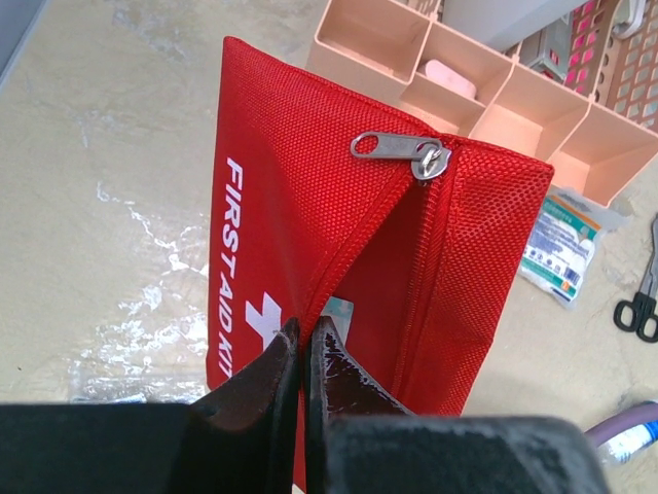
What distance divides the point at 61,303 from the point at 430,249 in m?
0.36

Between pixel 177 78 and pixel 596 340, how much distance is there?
497 mm

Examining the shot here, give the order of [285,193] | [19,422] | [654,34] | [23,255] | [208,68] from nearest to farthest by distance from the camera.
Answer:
[19,422] → [285,193] → [23,255] → [208,68] → [654,34]

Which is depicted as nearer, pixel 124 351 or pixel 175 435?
pixel 175 435

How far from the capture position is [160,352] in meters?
0.38

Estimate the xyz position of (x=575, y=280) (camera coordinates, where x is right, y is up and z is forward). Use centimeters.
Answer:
(25.6, -3.5, 45.2)

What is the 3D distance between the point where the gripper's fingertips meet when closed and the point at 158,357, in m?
0.28

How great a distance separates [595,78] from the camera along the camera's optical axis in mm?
397

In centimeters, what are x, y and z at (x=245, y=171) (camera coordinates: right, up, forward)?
(-2.8, 2.5, 14.9)

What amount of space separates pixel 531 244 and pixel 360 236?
38.3 centimetres

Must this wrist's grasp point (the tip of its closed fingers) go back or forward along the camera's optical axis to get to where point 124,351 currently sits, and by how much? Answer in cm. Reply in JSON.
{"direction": "forward", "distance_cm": 22.5}

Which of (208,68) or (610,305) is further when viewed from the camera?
(610,305)

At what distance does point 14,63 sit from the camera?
1.241 ft

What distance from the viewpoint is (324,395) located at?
82 mm

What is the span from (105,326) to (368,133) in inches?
13.34

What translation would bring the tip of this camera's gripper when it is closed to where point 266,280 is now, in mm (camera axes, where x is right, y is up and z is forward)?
(-17, 15, 9)

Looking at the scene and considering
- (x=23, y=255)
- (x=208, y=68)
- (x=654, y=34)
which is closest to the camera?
(x=23, y=255)

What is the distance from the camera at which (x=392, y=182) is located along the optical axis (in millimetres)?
113

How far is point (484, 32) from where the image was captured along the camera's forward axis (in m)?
0.38

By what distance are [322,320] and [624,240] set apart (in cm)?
47.7

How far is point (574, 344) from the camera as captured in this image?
18.00 inches

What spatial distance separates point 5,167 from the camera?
1.210 feet

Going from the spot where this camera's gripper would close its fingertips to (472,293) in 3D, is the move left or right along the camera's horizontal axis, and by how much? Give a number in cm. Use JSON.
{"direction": "right", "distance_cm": 4.5}

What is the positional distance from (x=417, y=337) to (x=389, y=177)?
0.162 feet

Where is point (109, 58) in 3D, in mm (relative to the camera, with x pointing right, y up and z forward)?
(-195, 167, 393)

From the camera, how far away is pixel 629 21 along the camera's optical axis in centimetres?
47.2
